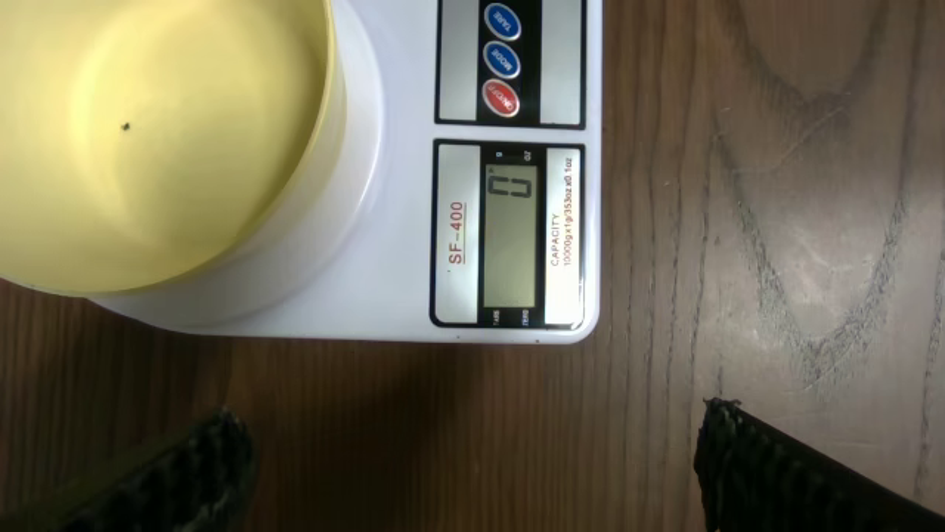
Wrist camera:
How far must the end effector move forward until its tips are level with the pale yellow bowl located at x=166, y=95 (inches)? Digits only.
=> 3.9
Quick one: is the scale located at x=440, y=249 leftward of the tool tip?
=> yes
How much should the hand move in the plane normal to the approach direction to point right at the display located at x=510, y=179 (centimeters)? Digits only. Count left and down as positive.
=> (-1.3, -2.3)
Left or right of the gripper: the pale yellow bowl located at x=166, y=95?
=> left
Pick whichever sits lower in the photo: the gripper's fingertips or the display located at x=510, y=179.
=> the gripper's fingertips
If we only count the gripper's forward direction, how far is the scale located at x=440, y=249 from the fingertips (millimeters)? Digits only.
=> 88
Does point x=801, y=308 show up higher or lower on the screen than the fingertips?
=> higher
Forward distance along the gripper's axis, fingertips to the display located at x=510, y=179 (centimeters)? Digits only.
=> 10.2
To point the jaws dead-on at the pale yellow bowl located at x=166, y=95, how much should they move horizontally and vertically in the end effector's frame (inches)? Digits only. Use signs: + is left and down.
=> (4.1, -2.1)
